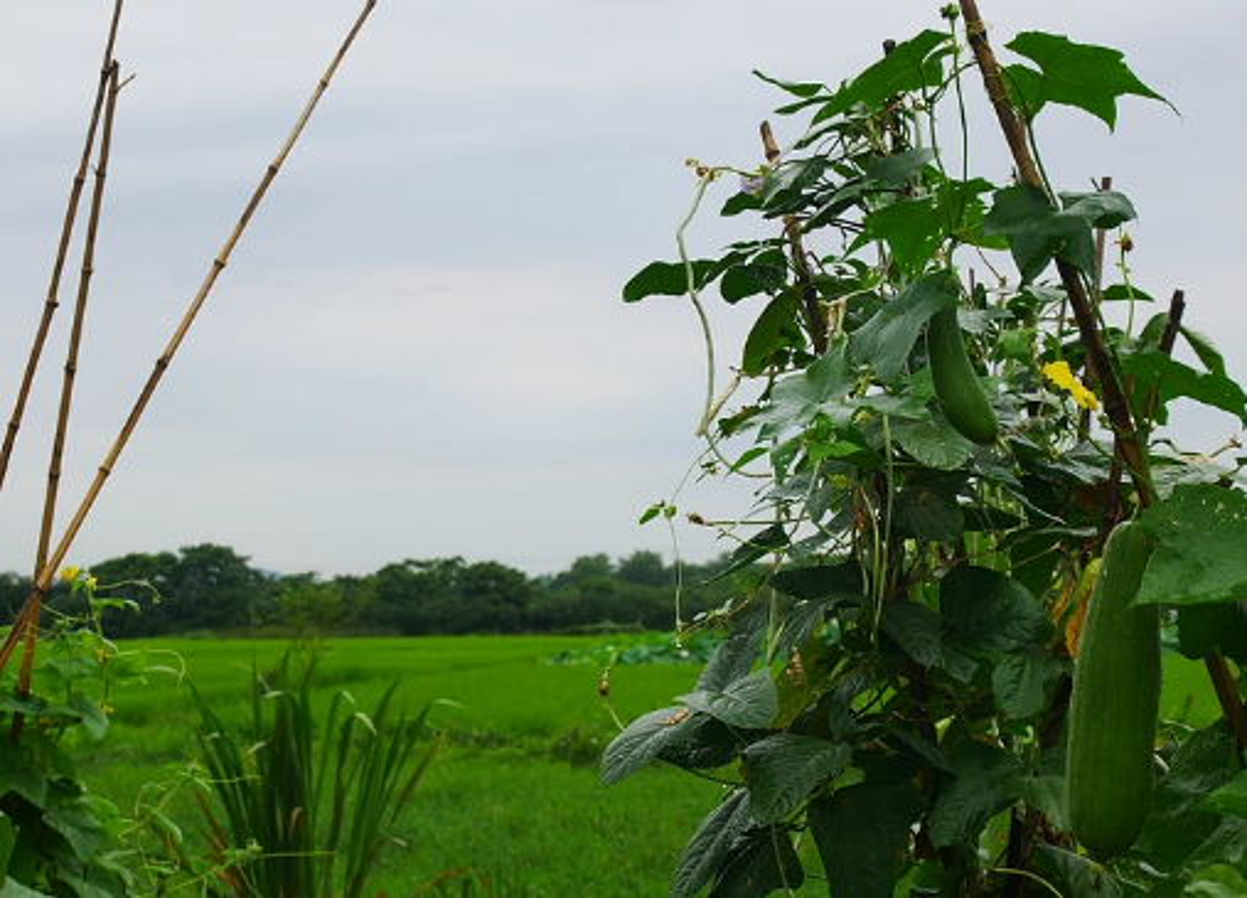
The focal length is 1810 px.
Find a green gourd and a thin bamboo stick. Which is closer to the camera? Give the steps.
Green gourd: at (1115, 702), depth: about 189.6 cm
Thin bamboo stick: at (70, 389), depth: about 252.8 cm
Comparison: 189.6 < 252.8
Answer: green gourd
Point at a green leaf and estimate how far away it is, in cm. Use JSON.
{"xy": [1078, 75], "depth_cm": 214.5}
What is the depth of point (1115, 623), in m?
1.905
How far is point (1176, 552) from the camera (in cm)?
186.3
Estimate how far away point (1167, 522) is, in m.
1.901
